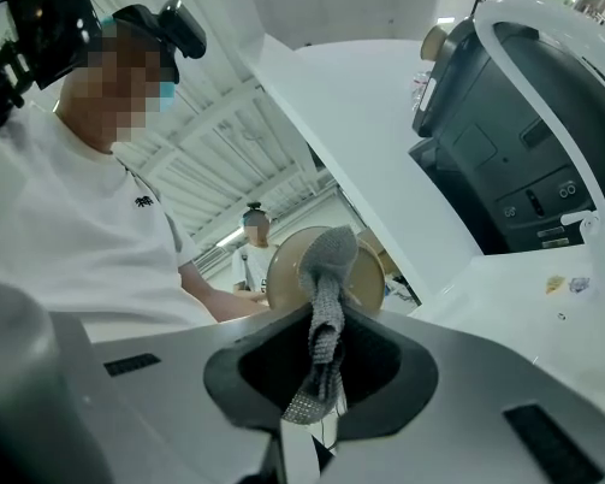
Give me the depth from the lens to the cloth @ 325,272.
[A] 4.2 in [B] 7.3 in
A
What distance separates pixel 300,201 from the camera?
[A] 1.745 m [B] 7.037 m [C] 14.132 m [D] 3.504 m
D
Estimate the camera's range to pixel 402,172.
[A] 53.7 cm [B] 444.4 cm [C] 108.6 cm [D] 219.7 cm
A
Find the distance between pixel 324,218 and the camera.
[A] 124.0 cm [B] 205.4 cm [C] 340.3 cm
C
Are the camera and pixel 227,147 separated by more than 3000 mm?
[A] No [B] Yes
A
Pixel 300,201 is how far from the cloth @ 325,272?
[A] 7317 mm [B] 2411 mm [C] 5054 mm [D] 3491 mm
D
